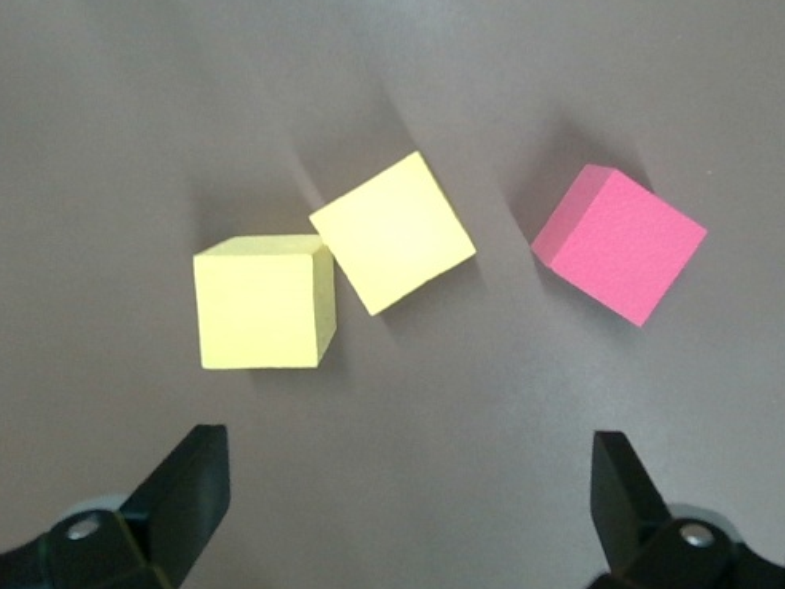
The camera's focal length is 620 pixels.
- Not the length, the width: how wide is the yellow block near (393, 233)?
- 6.3 centimetres
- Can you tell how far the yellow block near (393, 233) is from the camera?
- 31.3 centimetres
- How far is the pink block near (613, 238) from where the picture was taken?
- 31.5 centimetres
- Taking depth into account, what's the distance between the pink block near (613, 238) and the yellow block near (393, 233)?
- 11.2 centimetres
